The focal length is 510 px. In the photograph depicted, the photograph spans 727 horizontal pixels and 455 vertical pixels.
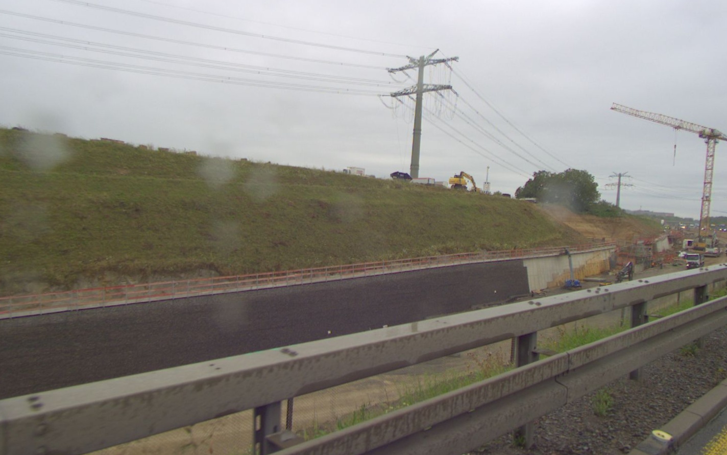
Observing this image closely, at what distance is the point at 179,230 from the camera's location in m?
49.6

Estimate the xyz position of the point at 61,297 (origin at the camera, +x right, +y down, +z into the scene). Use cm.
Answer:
(-2344, 521, 3804)

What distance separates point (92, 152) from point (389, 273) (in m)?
36.9

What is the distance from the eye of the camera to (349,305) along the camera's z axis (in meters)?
53.3

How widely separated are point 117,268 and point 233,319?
420 inches

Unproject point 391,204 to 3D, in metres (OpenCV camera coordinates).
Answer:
(4.20, -3.25, 75.82)

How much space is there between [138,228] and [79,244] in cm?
583

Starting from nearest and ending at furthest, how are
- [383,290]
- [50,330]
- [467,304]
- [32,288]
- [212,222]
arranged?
[50,330] → [32,288] → [212,222] → [383,290] → [467,304]

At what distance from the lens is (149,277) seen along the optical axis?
43.1 meters

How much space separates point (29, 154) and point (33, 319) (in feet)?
85.0

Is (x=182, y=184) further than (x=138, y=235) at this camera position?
Yes

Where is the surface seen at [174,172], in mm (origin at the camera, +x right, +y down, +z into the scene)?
(-23298, -6551, 61257)

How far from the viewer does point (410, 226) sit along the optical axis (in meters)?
72.9

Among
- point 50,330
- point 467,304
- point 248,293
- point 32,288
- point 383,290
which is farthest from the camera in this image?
point 467,304

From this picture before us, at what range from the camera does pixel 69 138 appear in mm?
57025

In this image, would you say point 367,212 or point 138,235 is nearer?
point 138,235

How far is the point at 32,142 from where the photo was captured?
53.6 m

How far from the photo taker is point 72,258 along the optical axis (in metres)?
40.6

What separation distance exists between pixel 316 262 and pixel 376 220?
1696 centimetres

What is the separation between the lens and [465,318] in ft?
196

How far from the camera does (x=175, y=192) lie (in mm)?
54579

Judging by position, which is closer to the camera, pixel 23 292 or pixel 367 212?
pixel 23 292

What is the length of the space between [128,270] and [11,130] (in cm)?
2615
